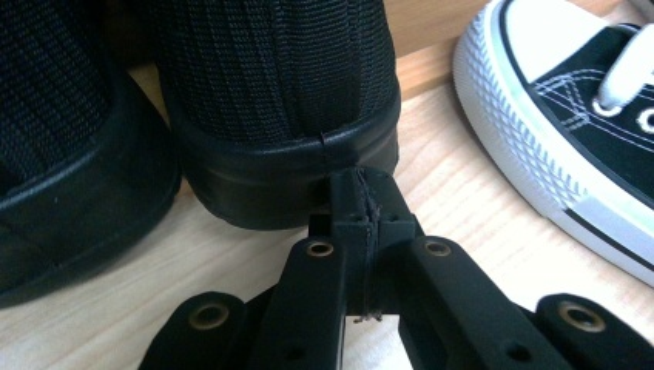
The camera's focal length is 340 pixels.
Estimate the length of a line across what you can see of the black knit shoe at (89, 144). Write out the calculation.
Actual span: about 7.0 cm
Edge pixels: (89, 30), (89, 272)
Apparent span = 272 - 30 = 242 px
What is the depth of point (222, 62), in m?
0.093
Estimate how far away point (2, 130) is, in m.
0.072
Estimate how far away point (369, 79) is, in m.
0.108
